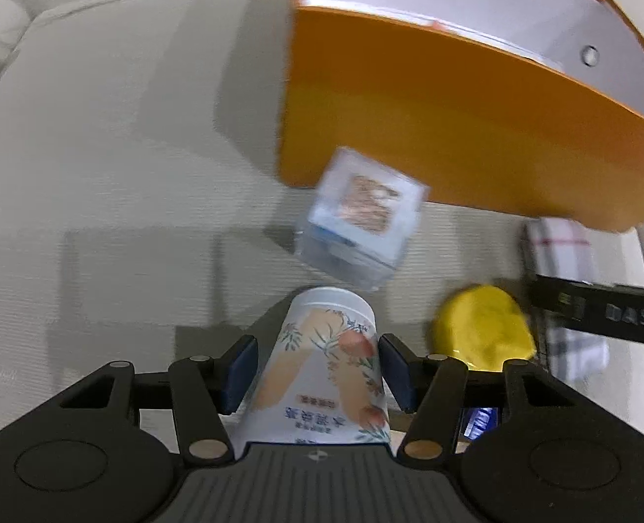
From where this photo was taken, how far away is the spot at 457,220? 0.217 m.
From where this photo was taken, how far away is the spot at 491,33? 0.288 m.
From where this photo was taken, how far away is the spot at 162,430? 0.154 m.
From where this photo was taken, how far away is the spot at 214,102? 0.227 m.
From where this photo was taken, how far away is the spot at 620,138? 0.133 m.
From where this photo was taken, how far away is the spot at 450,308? 0.180 m.
